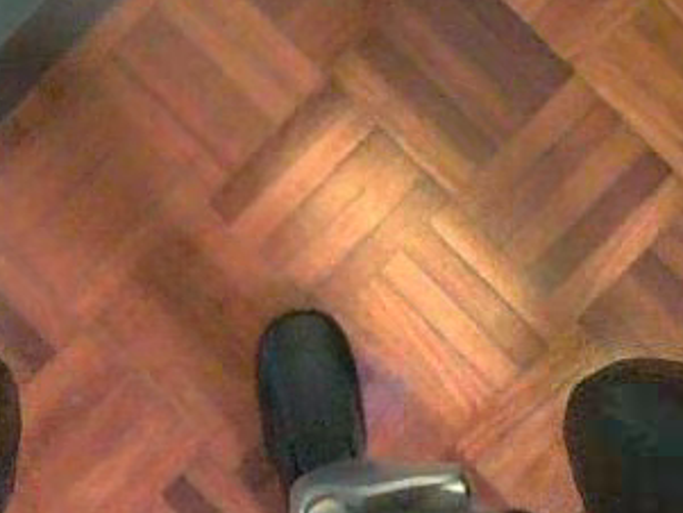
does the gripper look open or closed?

it looks open, since the dark finger-like parts are spread apart.

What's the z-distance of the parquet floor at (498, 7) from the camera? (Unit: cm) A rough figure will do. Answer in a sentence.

The photo places the parquet floor at (498, 7) at a depth of 67 cm.

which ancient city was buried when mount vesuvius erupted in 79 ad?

pompeii

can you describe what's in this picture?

the view looks down at a reddish-brown wooden floor laid in a parquet pattern, with a brighter patch of light near the middle. dark rounded shapes stick in from the bottom and sides, and there's a shiny silvery metal piece at the bottom edge. the top left corner is a dull grey.

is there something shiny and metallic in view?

yes, there's a silvery metal piece at the bottom edge.

